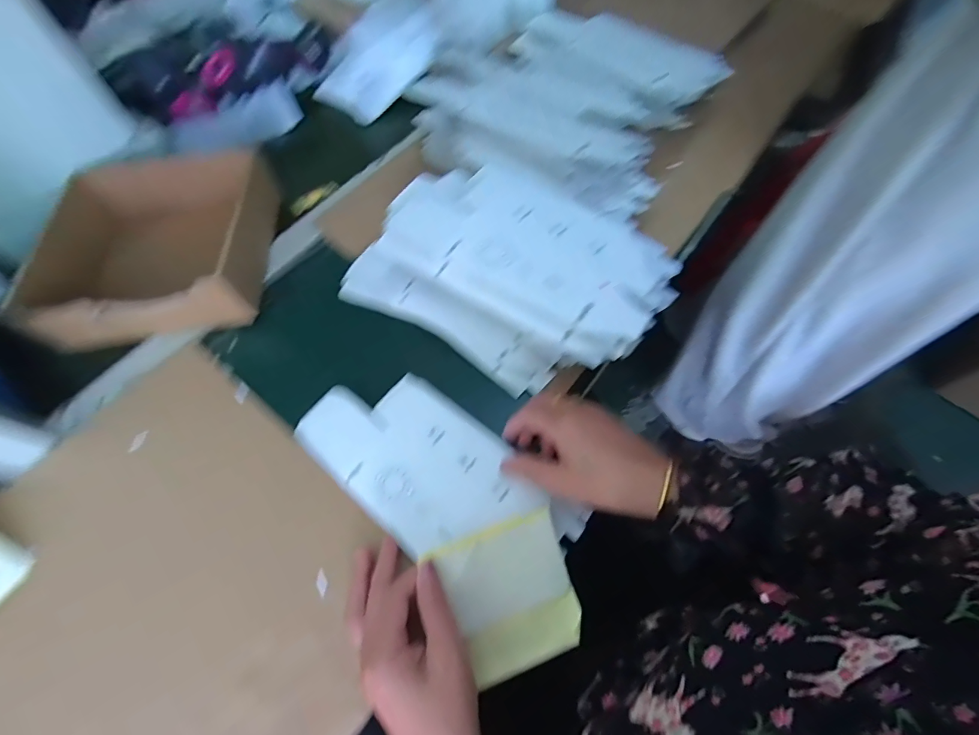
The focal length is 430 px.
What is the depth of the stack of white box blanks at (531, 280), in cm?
47.1
